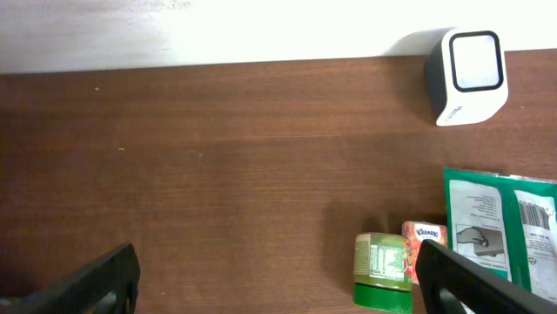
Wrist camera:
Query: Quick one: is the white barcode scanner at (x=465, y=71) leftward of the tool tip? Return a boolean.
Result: false
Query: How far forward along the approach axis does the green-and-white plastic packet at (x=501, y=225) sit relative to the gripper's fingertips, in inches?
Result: Something like 8.1 inches.
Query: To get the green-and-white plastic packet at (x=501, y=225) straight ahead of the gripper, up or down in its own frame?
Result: For pointing at the green-and-white plastic packet at (x=501, y=225), the required vertical shift in gripper coordinates is down.
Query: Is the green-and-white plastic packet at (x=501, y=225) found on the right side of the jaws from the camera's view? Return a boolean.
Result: true
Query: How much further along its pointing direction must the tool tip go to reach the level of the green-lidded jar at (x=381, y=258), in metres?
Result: Approximately 0.170 metres.
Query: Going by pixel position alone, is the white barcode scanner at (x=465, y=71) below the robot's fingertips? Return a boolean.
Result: False.
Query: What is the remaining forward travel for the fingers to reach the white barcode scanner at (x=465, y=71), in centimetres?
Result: The white barcode scanner at (x=465, y=71) is 34.2 centimetres ahead.
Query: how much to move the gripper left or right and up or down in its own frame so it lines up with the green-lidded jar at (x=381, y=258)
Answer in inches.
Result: To line the gripper up with the green-lidded jar at (x=381, y=258) in its own frame, it should move 4.7 inches to the right and 6.9 inches down.
